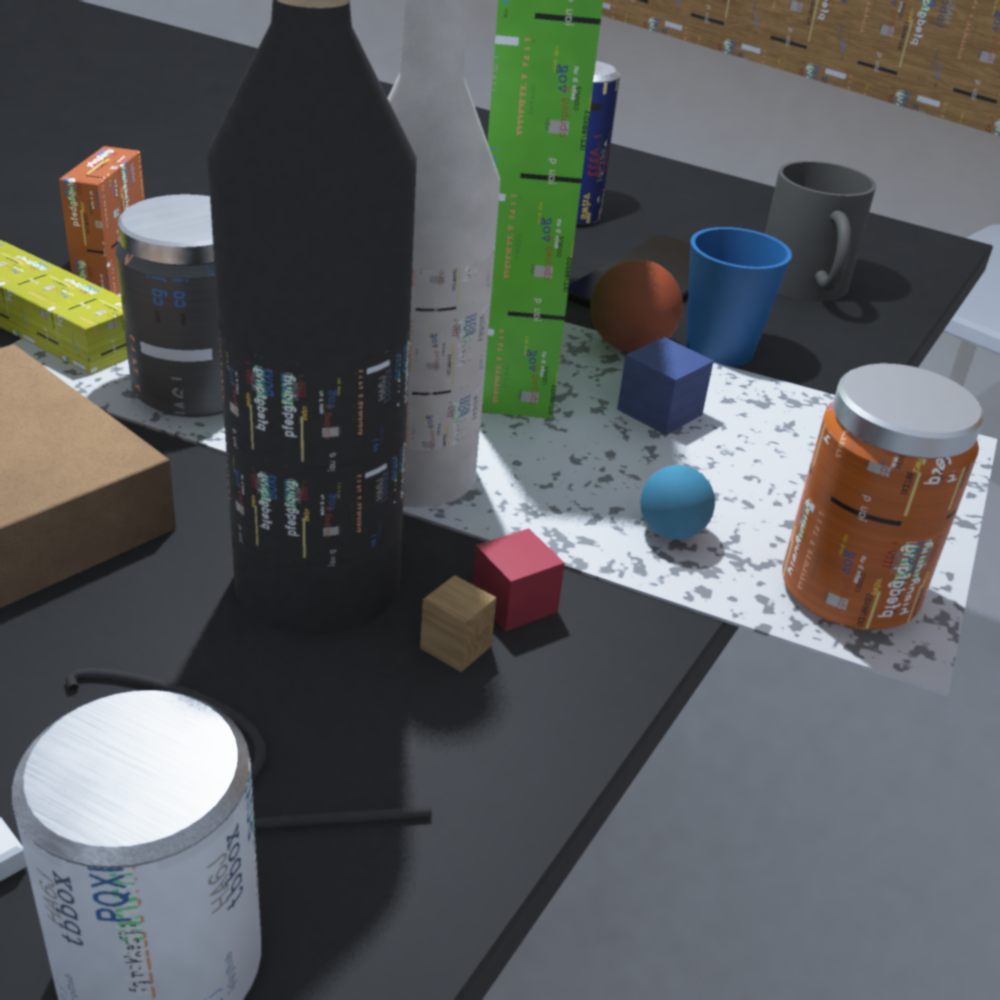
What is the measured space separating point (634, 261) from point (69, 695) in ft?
1.614

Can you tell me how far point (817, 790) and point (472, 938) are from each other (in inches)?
45.67

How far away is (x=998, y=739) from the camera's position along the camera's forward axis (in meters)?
1.631

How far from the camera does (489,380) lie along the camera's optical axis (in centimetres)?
77.4

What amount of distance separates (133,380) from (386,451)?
0.268 m

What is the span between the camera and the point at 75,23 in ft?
4.856

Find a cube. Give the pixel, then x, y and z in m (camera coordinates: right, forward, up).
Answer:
(664, 385), at (0.106, 0.768, 0.074)

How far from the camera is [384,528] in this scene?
0.587 meters

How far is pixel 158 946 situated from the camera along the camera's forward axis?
15.06 inches

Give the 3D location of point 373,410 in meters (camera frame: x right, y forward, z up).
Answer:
(-0.057, 0.540, 0.041)

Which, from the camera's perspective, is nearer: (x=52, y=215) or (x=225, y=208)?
(x=225, y=208)

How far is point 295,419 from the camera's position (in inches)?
20.83

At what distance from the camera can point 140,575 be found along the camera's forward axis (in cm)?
62.9

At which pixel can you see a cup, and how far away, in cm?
[732, 291], 83.1 cm

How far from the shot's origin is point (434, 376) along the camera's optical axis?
0.646m

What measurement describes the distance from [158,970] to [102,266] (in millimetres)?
597

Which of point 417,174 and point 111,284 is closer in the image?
point 417,174

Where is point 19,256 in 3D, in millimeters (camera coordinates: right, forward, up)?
(-342, 846, 173)

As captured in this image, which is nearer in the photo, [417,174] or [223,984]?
[223,984]
